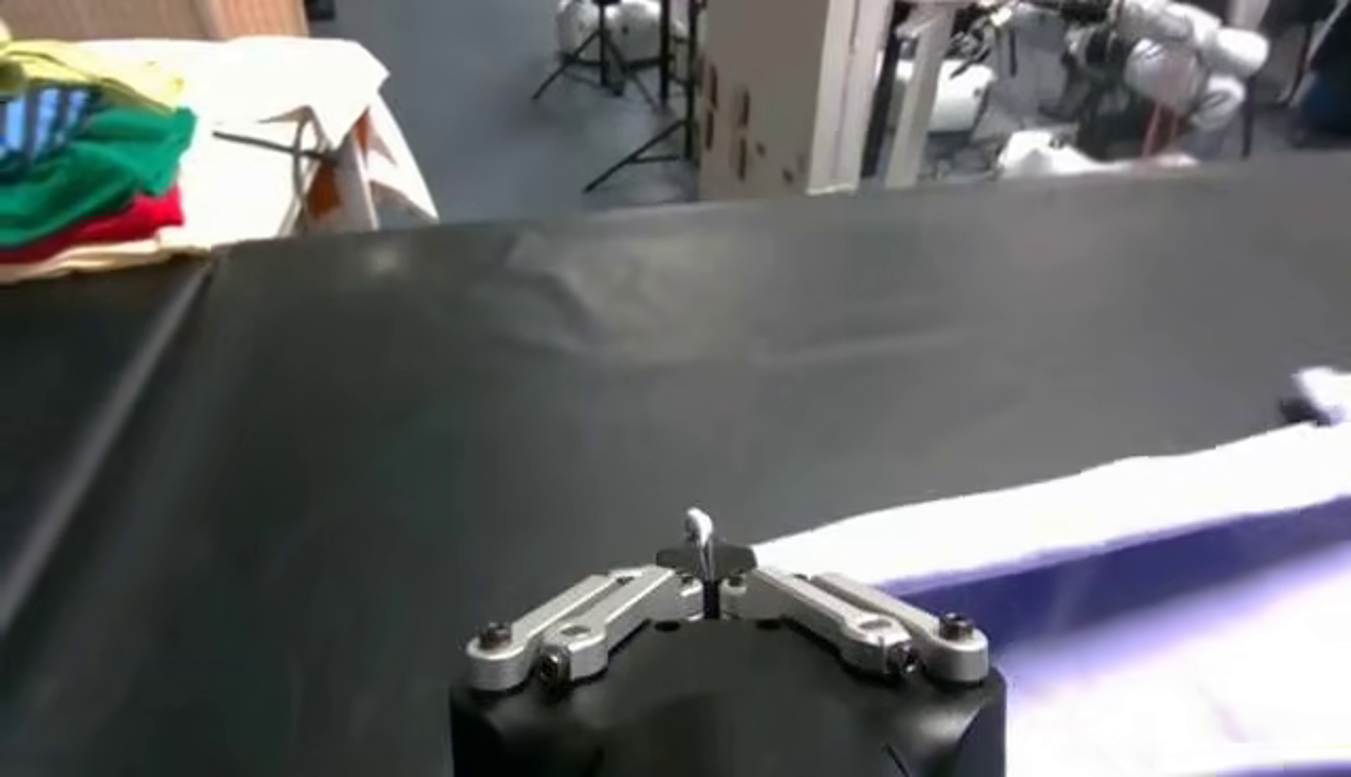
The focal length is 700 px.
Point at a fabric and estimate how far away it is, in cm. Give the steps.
Position in the image: (115, 165)
Endpoints: (80, 135), (108, 210)
Size in the image = √((108 - 80)² + (210 - 135)²) = 80 px
True size ≈ 5.3 cm
Depth = focal length · true size / size in the image = 700 · 5.3 / 80 = 46.4 cm
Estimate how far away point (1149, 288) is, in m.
0.494
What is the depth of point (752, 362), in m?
0.420
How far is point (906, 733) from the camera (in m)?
0.138
